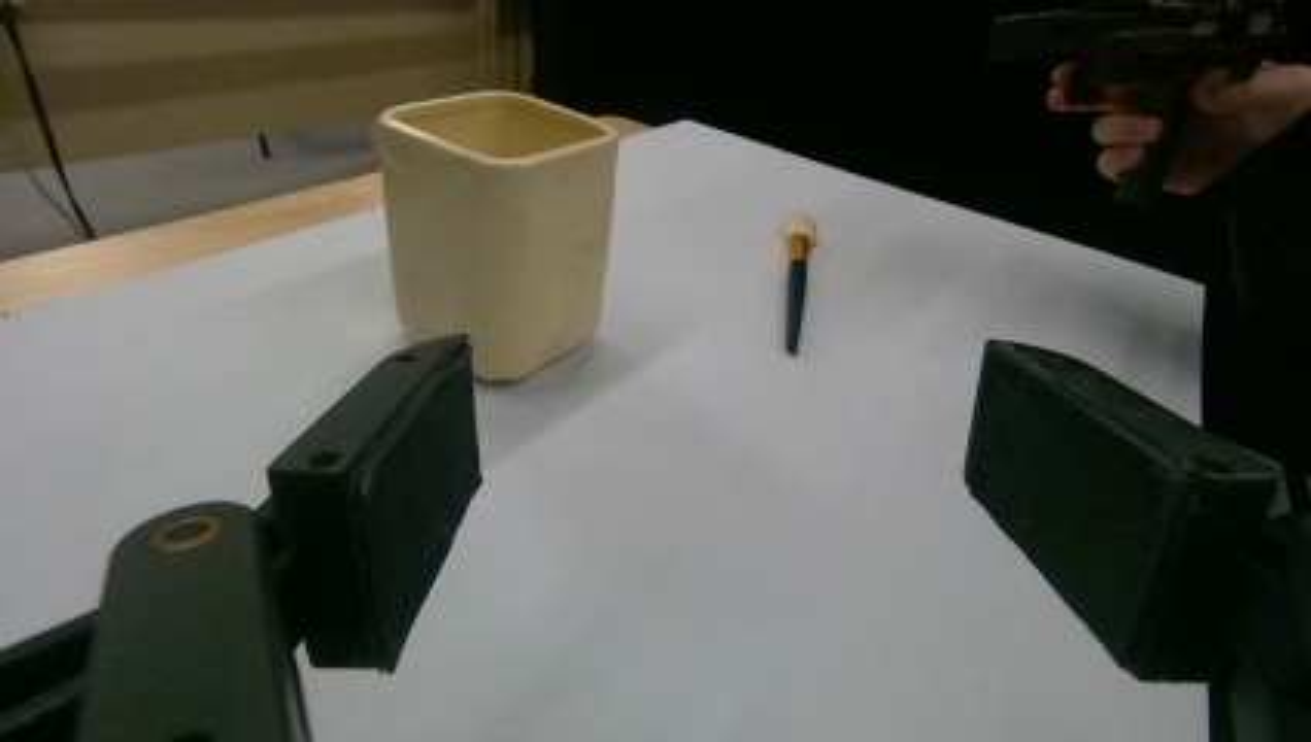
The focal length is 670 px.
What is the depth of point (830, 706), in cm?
21.4
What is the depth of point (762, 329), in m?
0.396
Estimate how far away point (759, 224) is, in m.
0.521
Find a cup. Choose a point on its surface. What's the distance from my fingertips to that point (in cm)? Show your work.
Where the fingertips would meet: at (715, 383), depth ≈ 11.2 cm
Cup: at (483, 208), depth ≈ 26.4 cm
Ahead = object depth − fingertip depth = 26.4 − 11.2 = 15.2 cm
Right of the fingertips ≈ -7.7 cm
Down from the fingertips ≈ -6.6 cm
Distance = √(ahead² + right² + down²) = √(15.2² + (-7.7)² + (-6.6)²) = 18.3 cm
